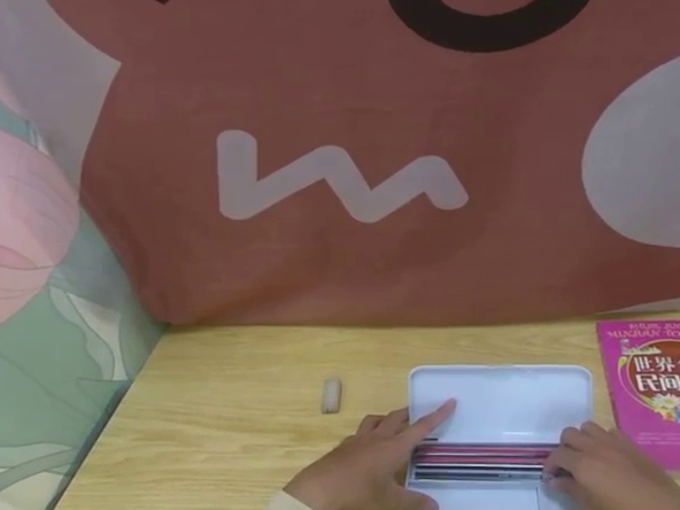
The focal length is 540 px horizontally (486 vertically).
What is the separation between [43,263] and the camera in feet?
2.121

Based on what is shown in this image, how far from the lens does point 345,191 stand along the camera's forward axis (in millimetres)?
636

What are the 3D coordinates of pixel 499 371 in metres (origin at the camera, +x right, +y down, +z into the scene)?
(0.176, 0.144, 0.581)

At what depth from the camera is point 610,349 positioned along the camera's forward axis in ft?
2.125

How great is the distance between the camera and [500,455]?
57.8 cm

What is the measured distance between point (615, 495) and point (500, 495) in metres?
0.130

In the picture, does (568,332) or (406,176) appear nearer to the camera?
(406,176)

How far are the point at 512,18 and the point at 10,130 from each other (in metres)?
0.510

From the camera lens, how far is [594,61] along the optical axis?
46.6 cm

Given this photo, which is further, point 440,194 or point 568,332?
point 568,332

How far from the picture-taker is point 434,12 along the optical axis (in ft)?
1.560

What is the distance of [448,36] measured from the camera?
486mm

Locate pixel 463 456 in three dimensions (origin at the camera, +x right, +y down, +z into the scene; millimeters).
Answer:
(136, 250, 589)

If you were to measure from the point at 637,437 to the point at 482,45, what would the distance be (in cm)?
47.8

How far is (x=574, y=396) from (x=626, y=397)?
0.086 m

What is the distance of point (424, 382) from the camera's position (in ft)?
1.974

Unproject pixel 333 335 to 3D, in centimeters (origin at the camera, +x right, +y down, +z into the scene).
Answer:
(-0.8, 12.7, 78.5)

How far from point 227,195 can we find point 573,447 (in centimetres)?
49.1

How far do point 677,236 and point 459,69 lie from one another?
337mm

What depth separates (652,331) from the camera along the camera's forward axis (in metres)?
0.649
